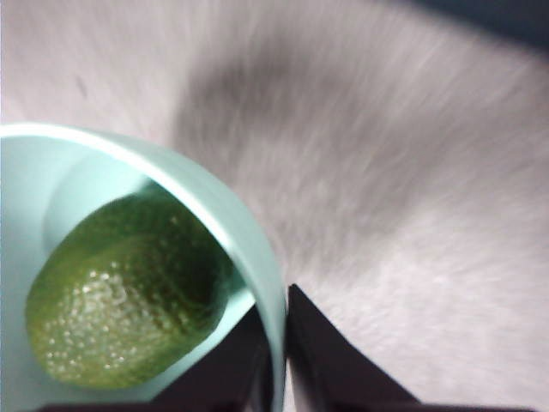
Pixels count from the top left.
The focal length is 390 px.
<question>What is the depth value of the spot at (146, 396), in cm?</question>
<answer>Close to 14.1cm.</answer>
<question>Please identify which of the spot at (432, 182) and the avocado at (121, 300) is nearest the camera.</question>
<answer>It looks like the avocado at (121, 300) is nearer.</answer>
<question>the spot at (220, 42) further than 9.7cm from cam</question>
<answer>yes</answer>
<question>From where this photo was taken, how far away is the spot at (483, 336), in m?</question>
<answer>It's 0.179m away.</answer>
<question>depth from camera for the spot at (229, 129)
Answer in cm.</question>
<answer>The camera is 18.3cm from the spot at (229, 129).</answer>
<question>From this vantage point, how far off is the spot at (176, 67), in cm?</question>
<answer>Its depth is about 18.1cm.</answer>
